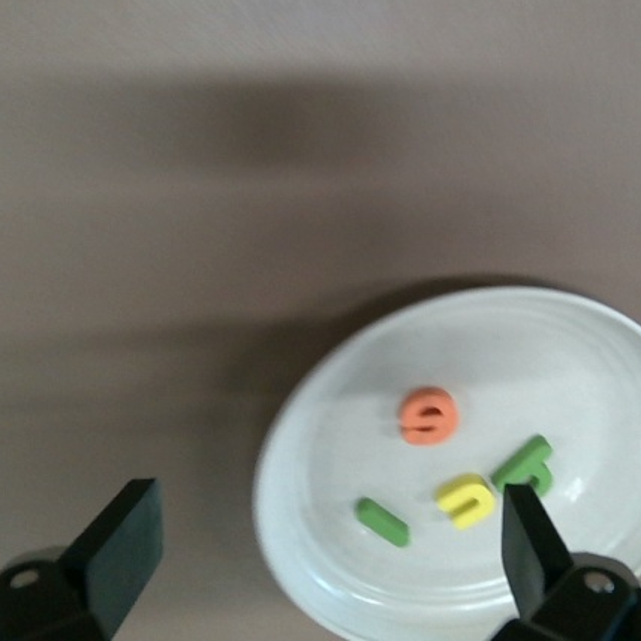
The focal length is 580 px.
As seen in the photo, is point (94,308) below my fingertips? no
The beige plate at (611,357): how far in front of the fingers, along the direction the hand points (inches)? 3.6
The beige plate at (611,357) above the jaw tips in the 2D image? yes
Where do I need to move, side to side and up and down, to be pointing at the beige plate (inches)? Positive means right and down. +4.5, -0.7
